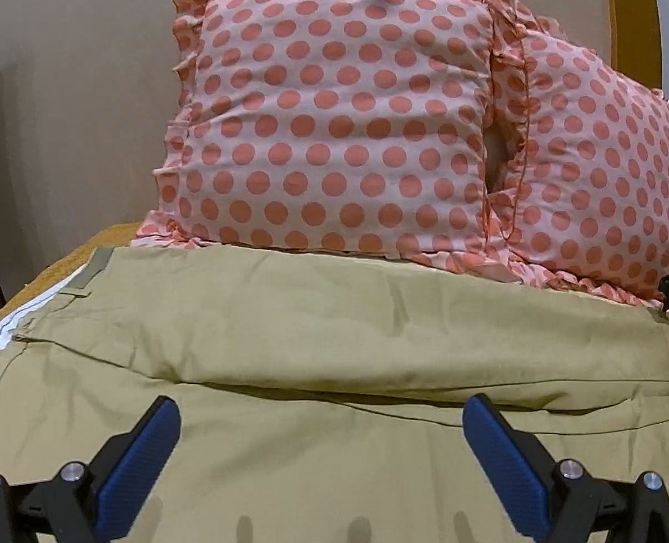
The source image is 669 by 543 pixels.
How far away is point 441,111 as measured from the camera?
1.234ft

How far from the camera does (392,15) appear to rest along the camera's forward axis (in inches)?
14.03

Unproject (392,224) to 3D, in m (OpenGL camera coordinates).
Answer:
(0.068, 0.056, -0.399)

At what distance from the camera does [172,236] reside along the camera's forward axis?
460 millimetres

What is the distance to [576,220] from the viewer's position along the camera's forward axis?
1.242 feet

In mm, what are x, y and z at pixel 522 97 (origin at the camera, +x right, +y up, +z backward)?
(282, 270, -411)

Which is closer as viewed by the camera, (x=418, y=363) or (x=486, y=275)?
(x=418, y=363)

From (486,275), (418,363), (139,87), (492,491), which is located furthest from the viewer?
(139,87)

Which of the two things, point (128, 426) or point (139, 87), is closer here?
point (128, 426)

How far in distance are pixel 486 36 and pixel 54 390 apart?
0.629 m

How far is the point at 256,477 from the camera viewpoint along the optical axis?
15.3 cm

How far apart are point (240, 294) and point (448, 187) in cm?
27.5

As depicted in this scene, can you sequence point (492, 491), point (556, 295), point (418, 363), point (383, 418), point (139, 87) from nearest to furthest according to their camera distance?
point (492, 491), point (383, 418), point (418, 363), point (556, 295), point (139, 87)

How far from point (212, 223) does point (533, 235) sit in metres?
0.430

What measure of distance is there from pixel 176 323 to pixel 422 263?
28.8 cm

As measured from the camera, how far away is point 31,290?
317 mm

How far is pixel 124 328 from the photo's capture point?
0.233m

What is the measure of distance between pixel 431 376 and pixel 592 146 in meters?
0.408

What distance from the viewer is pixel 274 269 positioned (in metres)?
0.357

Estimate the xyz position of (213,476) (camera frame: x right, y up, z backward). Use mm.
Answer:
(-64, -108, -149)

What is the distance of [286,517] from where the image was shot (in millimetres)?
137

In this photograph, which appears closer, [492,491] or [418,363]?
[492,491]

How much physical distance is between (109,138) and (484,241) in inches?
25.51
